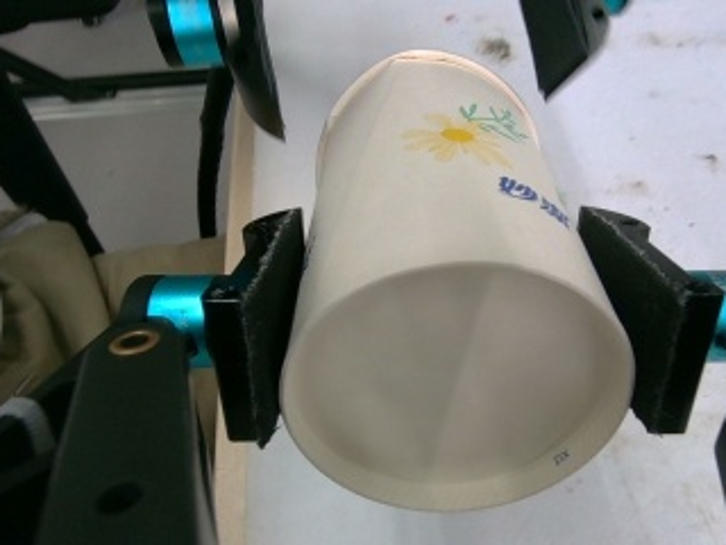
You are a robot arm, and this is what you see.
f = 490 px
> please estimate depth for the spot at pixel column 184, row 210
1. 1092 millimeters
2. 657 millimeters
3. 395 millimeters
1.
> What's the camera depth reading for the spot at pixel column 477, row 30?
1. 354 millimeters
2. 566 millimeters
1.
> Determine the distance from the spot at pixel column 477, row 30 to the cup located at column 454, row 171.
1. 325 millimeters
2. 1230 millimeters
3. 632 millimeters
1.
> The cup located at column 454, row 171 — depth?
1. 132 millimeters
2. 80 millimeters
2.
